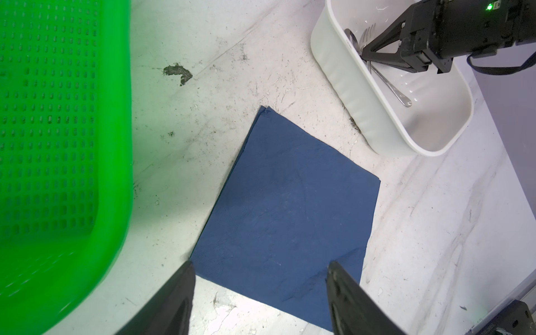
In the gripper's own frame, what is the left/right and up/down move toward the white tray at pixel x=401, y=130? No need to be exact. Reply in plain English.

16 cm right and 2 cm up.

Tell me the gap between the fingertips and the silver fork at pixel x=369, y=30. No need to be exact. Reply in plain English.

About 40 cm.

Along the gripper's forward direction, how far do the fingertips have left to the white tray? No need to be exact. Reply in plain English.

Around 15 cm forward.

